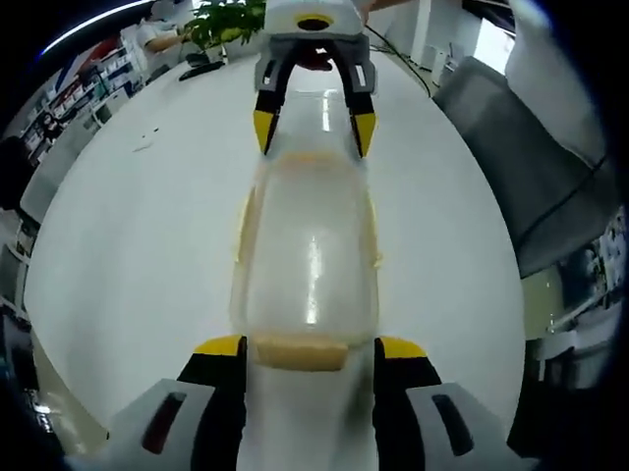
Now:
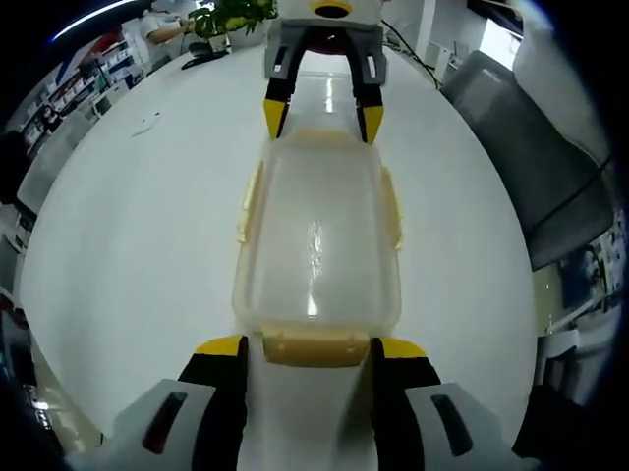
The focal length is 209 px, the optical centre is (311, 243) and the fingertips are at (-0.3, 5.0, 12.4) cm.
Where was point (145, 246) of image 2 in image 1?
[148, 260]
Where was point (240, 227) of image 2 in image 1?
[234, 248]
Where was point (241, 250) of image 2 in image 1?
[235, 269]
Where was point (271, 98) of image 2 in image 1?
[260, 109]
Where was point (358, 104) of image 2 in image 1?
[350, 113]
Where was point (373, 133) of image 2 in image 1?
[367, 145]
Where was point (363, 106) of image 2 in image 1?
[355, 114]
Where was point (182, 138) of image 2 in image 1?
[181, 156]
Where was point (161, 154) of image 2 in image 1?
[161, 171]
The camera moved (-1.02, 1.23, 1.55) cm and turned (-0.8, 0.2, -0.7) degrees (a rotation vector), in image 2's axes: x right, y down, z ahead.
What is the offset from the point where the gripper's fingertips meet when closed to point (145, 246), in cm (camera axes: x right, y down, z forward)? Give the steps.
Same point in image 1: (148, 260)
Lens distortion: too large to triangulate
Estimated depth: about 14.8 cm
Right of the camera: about -15.3 cm
Down from the camera: about 0.3 cm
From the fingertips = (right, down, depth) - fingertips = (-15.3, 0.3, 14.8) - (-0.3, 5.0, 12.4) = (-15.0, -4.7, 2.4) cm
Would the fingertips close on that exact spot? no
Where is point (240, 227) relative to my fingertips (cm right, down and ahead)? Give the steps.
Same point in image 1: (234, 248)
Lens distortion: too large to triangulate
Estimated depth: about 14.5 cm
Right of the camera: about -5.2 cm
Down from the camera: about -1.2 cm
From the fingertips = (right, down, depth) - fingertips = (-5.2, -1.2, 14.5) - (-0.3, 5.0, 12.4) = (-4.9, -6.2, 2.1) cm
Would the fingertips close on that exact spot? no
